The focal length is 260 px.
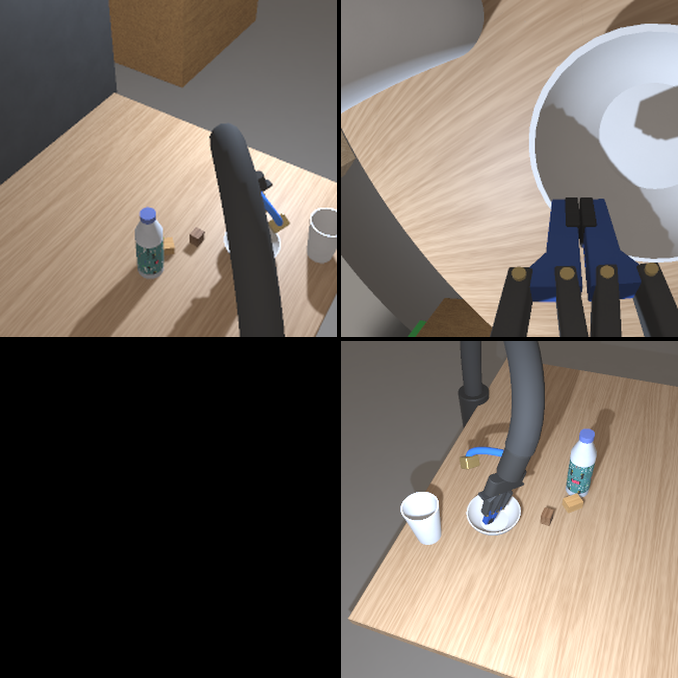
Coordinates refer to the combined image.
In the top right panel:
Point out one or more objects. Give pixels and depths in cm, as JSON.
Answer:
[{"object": "cup", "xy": [367, 30], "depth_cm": 7.1}, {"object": "bowl", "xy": [658, 138], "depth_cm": 11.9}]

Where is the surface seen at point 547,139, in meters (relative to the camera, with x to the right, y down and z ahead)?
(0.018, -0.014, 0.125)

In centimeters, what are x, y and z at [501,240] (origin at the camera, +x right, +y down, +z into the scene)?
(-0.8, 6.3, 22.2)

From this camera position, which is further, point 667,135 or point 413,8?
point 667,135

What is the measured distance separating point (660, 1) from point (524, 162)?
0.126 meters

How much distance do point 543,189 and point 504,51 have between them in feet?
0.272

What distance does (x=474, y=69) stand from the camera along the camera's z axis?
15.8 cm

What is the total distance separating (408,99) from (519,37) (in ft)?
0.356

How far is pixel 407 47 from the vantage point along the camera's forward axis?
0.095 metres

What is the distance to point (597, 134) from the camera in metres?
0.134

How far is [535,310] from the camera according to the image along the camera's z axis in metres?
0.259

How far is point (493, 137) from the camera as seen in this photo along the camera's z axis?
17.5 centimetres

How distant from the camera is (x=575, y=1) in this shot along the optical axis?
11.1 cm

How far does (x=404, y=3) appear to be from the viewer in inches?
3.22

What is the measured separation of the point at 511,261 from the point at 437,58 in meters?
0.182

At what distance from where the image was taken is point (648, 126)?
0.391 feet

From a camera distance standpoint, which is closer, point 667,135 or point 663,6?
point 663,6
